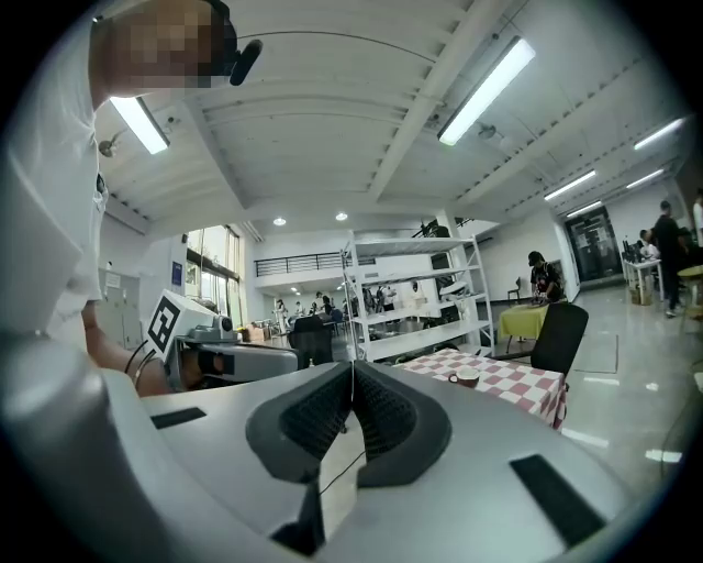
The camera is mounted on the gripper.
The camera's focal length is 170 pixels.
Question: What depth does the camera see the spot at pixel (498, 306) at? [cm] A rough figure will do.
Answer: Along the camera's viewing axis, the spot at pixel (498, 306) is 441 cm out.

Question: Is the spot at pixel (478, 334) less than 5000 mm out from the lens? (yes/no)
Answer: Yes

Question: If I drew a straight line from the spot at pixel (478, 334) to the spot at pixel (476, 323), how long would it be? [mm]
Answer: The actual distance between the spot at pixel (478, 334) and the spot at pixel (476, 323) is close to 536 mm.

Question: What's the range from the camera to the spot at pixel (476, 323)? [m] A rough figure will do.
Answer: The spot at pixel (476, 323) has a depth from the camera of 2.05 m.

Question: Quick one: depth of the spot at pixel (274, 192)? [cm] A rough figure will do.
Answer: In camera coordinates, the spot at pixel (274, 192) has a depth of 209 cm.

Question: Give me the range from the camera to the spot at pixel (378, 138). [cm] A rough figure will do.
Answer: Measured from the camera, the spot at pixel (378, 138) is 146 cm away.

